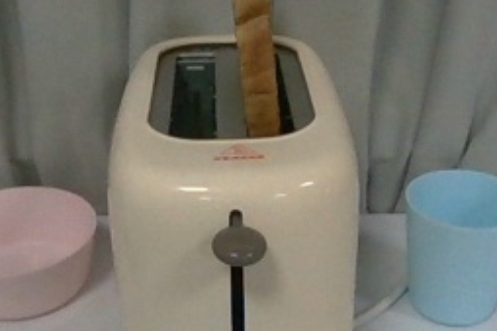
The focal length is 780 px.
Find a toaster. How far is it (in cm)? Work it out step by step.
Position in the image: (235, 226)
Edges: (112, 231), (357, 231)
Apparent size = 357 - 112 = 245 px
Physical size ~ 12.2 cm
Distance = focal length * physical size / apparent size = 780 * 12.2 / 245 = 38.8 cm
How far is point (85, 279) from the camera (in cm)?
55.1
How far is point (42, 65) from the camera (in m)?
0.54
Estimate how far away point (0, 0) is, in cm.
53.2
